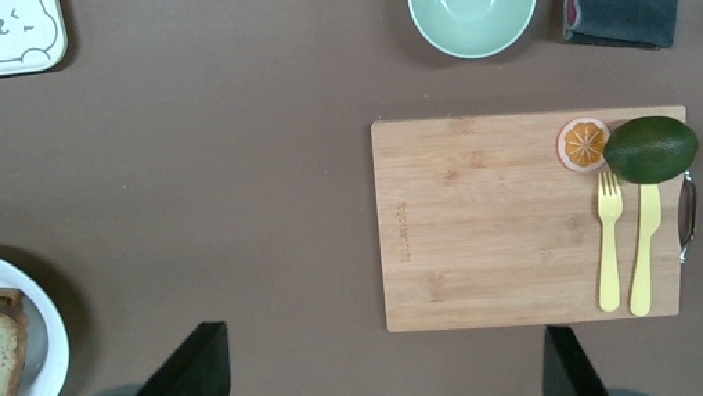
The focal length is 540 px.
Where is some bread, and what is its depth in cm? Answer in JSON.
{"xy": [3, 320], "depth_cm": 56.7}
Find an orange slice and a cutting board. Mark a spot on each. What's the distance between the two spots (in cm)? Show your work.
Orange slice: pixel (581, 140), depth ≈ 55.8 cm
Cutting board: pixel (489, 225), depth ≈ 58.0 cm
Difference in the image plane ≈ 13.1 cm
Depth difference = 58.0 - 55.8 = 2.2 cm
Straight-line distance = √(difference in the image plane² + depth difference²) = √(13.1² + 2.2²) = 13.3 cm
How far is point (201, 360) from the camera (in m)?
0.131
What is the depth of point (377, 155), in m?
0.568
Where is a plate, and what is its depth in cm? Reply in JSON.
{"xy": [43, 377], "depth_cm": 60.3}
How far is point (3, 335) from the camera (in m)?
0.568
